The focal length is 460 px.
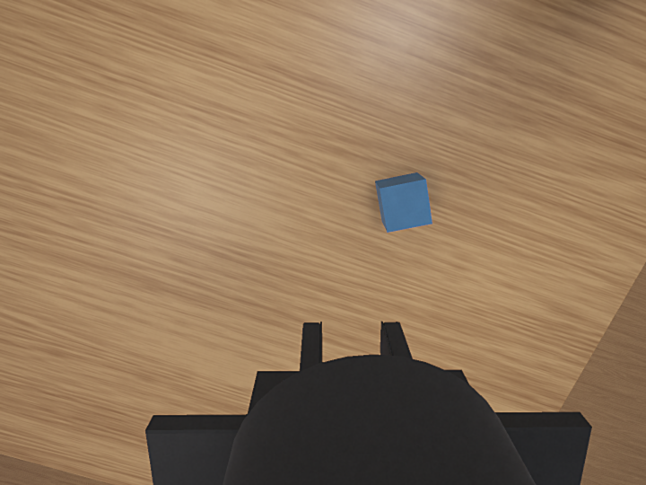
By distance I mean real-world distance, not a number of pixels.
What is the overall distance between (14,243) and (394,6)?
45.6 cm

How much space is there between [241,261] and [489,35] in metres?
0.331

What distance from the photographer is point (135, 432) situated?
0.563 metres

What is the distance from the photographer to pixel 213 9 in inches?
16.82

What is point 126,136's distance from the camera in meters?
0.461

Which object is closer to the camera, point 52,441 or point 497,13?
point 497,13

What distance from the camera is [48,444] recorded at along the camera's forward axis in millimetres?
568

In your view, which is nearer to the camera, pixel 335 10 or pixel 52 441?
pixel 335 10

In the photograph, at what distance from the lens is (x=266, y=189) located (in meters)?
0.475

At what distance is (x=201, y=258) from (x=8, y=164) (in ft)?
0.700

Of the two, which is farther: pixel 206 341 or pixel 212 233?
pixel 206 341

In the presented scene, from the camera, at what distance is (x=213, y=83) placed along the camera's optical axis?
0.446 m

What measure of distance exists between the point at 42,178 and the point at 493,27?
46.7 centimetres

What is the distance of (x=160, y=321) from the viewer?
520 millimetres

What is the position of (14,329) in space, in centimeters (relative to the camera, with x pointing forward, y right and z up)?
(52.3, -34.9, -9.8)

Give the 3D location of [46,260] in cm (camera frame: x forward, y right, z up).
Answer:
(49.9, -29.9, -1.9)

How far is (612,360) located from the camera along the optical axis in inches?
56.77

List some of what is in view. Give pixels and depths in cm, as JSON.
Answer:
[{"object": "cube", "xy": [404, 202], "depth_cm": 43.5}]
